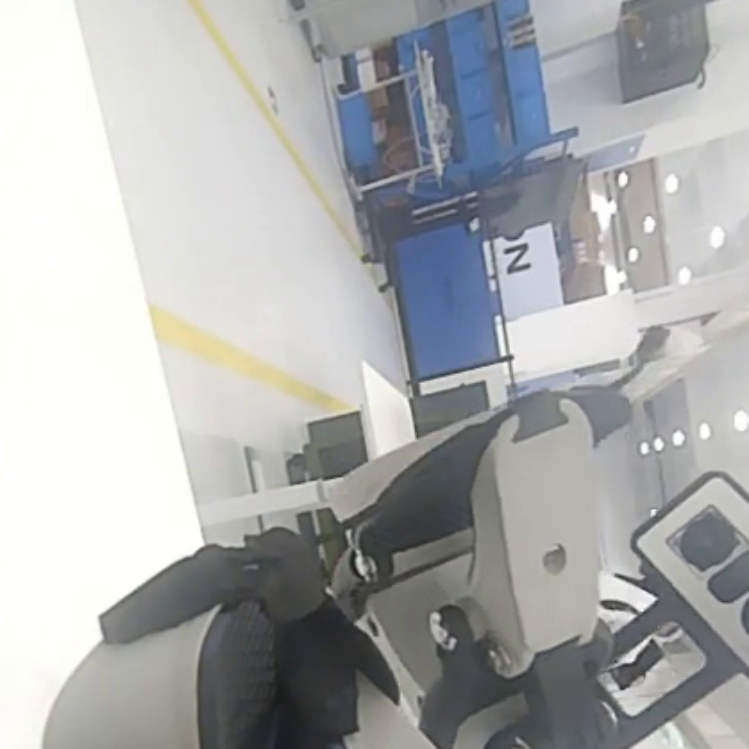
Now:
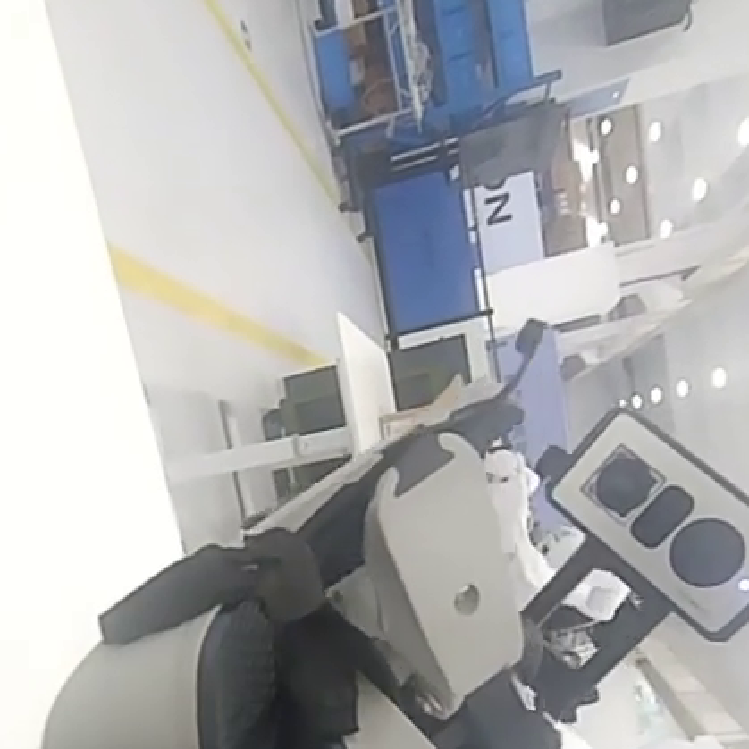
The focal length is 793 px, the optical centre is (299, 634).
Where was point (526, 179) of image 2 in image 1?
[545, 230]
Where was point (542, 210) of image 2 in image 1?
[561, 259]
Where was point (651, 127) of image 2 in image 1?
[667, 179]
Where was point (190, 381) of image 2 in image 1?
[217, 428]
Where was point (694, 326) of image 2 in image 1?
[715, 370]
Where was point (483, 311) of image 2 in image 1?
[503, 357]
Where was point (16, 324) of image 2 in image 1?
[69, 383]
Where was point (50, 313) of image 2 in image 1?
[99, 372]
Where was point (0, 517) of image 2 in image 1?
[52, 564]
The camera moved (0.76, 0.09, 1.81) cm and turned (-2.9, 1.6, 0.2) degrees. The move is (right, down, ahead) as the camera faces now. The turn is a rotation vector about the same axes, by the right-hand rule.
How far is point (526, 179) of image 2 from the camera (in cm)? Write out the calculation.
Match in image 1: (545, 230)
Lens distortion: small
Without the rotation = (545, 230) rotated by (2.9, -1.6, -0.2) degrees = (526, 181)
Disparity in y = 181 - 179 = 2 px, too small to triangulate
Estimated depth ~ 582.4 cm
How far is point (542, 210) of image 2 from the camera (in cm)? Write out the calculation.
Match in image 1: (561, 259)
Lens distortion: small
Without the rotation = (561, 259) rotated by (2.9, -1.6, -0.2) degrees = (542, 211)
Disparity in y = 211 - 210 = 1 px, too small to triangulate
Estimated depth ~ 594.2 cm
